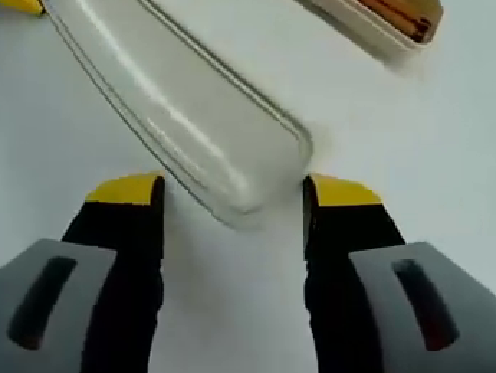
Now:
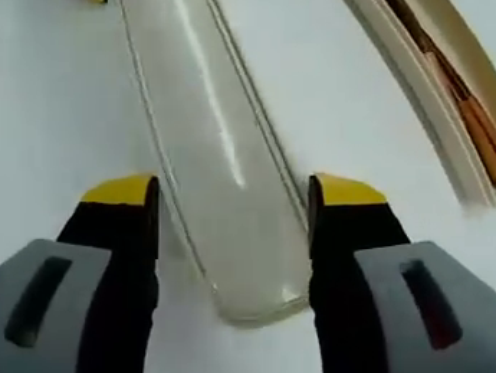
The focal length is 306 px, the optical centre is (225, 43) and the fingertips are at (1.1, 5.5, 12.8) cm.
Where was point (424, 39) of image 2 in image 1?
out of view
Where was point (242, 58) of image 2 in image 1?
[172, 19]
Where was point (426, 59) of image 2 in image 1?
out of view
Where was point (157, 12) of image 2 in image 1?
[86, 8]
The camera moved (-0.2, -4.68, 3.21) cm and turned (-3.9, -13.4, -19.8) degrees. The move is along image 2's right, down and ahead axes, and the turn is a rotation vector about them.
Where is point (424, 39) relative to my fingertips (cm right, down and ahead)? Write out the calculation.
Same point in image 1: out of view, so can't triangulate
Estimated depth ≈ 14.6 cm
Right of the camera ≈ 11.2 cm
Down from the camera ≈ -0.2 cm
Offset = (right, down, depth) − fingertips = (11.2, -0.2, 14.6) − (1.1, 5.5, 12.8) = (10.1, -5.7, 1.8) cm
Between the fingers? no
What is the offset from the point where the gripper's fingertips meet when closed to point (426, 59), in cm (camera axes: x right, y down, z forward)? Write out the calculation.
Same point in image 1: out of view, so can't triangulate
Estimated depth ≈ 13.4 cm
Right of the camera ≈ 10.4 cm
Down from the camera ≈ 0.8 cm
Offset = (right, down, depth) − fingertips = (10.4, 0.8, 13.4) − (1.1, 5.5, 12.8) = (9.3, -4.7, 0.6) cm
Between the fingers? no
